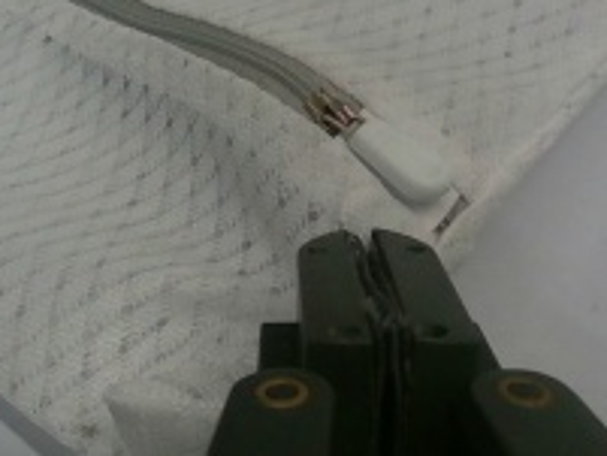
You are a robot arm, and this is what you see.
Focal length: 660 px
estimated 3D distance, pixel 502,267 to pixel 375,345: 82mm.
pixel 294,95 depth estimate: 142mm.
pixel 403,107 depth estimate: 149mm.
